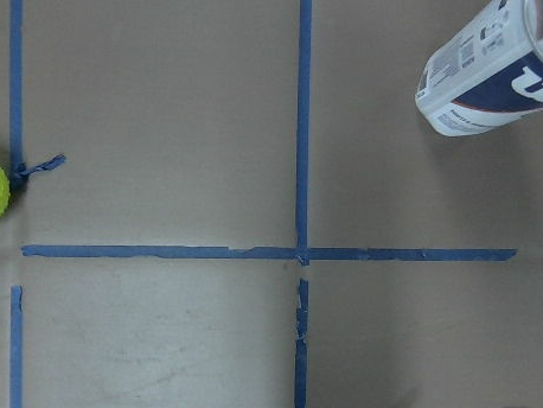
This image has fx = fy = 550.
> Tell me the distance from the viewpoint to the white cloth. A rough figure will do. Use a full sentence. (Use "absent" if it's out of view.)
absent
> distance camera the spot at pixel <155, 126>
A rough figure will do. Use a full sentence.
Relative to the camera, the spot at pixel <155, 126> sits at a depth of 465 mm.
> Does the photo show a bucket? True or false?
true
